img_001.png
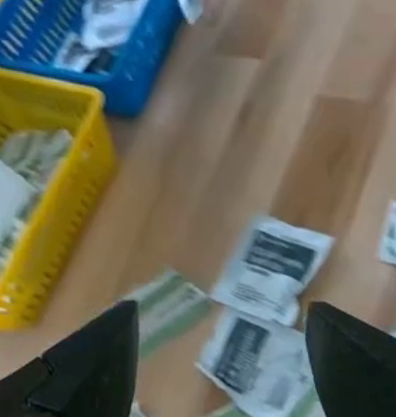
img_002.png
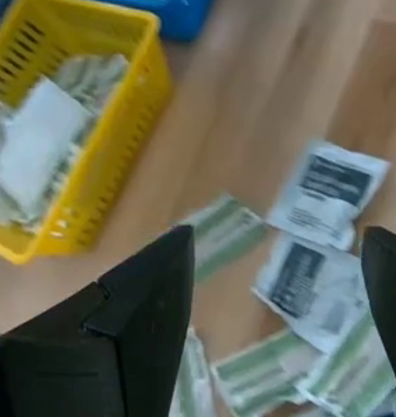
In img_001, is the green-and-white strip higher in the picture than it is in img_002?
No
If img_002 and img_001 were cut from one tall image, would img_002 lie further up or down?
Down
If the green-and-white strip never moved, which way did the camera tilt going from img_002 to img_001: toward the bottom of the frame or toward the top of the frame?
Toward the top of the frame
